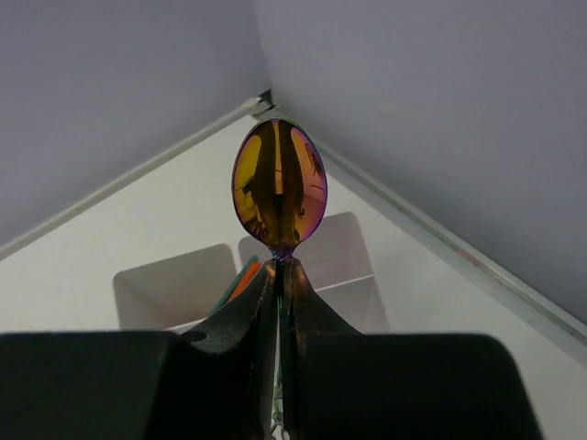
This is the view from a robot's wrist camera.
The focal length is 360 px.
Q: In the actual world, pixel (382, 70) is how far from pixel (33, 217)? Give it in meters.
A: about 0.507 m
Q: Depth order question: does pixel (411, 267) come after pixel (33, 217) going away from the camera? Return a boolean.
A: false
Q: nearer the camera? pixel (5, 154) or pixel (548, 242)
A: pixel (548, 242)
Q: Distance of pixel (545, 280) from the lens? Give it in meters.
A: about 0.370 m
